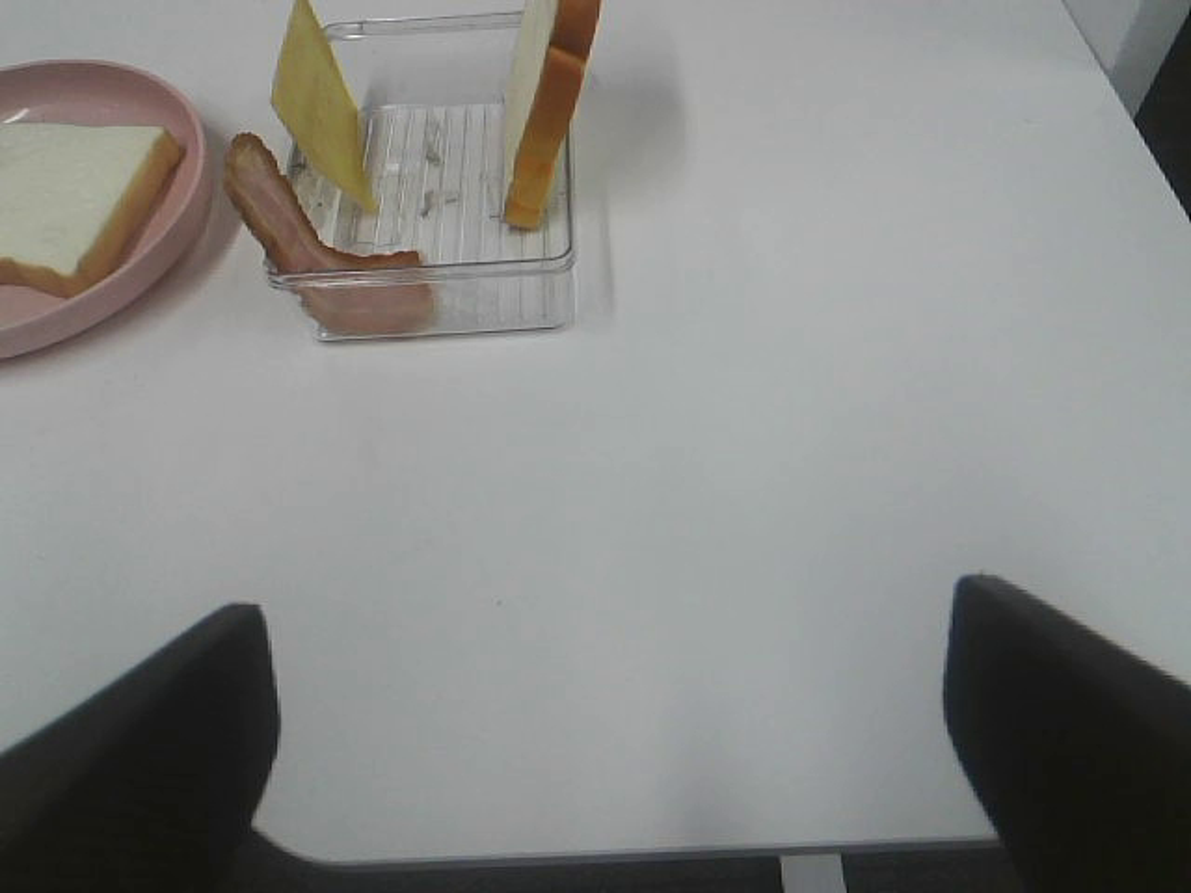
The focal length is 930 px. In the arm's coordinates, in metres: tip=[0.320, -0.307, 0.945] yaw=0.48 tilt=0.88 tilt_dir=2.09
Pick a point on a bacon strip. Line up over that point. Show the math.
Bacon strip: at (257, 190)
Where the gripper would land: (608, 829)
Error right in the image ≈ -0.142 m
Error up in the image ≈ 0.240 m
Image right, in the arm's axes = (cos(yaw), sin(yaw)) = (cos(0.48), sin(0.48)) = (0.887, 0.462)
Image up, in the arm's axes = (-sin(yaw), cos(yaw)) = (-0.462, 0.887)
Move = error right * image right + error up * image up = -0.142 * (0.887, 0.462) + 0.240 * (-0.462, 0.887) = (-0.237, 0.147) m
Goal = tip + move = (0.320, -0.307) + (-0.237, 0.147) = (0.083, -0.160) m
Length of the move = sqrt((-0.237)^2 + 0.147^2) = 0.279 m
Lined up before the move (within 0.02 m)? 0.279 >= 0.02, so no
